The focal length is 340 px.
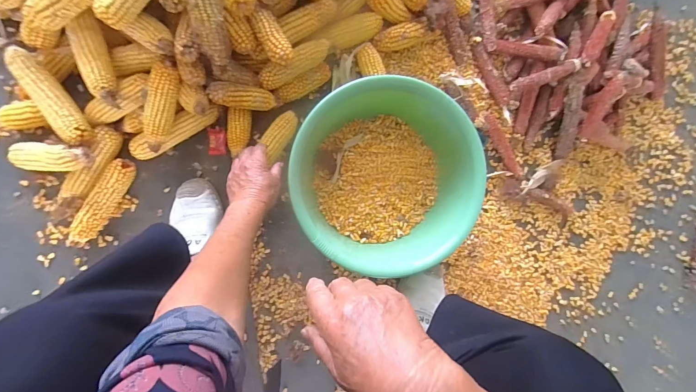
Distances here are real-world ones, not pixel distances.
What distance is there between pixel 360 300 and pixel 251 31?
48.1cm

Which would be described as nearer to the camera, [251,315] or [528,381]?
[528,381]

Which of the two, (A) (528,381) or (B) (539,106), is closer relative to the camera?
(A) (528,381)

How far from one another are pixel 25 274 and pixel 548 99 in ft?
3.704

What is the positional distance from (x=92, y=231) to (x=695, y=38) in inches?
53.81

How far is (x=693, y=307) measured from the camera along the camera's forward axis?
838 millimetres

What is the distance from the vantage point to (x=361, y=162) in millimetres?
677

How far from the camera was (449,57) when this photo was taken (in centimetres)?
72.0

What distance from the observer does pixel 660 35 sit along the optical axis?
0.749 m

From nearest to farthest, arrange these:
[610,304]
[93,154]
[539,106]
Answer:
[93,154] < [539,106] < [610,304]

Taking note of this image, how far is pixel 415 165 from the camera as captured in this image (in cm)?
70.7

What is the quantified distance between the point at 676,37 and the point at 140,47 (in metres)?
1.154

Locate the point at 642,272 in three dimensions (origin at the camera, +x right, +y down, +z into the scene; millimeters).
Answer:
(701, 181, 822)

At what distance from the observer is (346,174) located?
671 millimetres

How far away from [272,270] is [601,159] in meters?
0.784

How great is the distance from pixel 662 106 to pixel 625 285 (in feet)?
1.401

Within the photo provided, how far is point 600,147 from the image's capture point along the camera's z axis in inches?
31.19

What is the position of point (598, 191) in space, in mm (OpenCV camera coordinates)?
(582, -11, 794)

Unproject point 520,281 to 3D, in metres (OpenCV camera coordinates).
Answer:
(0.388, 0.192, 0.770)

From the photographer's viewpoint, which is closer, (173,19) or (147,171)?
(173,19)

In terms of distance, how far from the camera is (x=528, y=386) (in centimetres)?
34.6

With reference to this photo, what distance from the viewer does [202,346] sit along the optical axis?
266mm

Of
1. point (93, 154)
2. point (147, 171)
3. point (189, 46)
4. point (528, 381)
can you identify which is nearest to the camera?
point (528, 381)
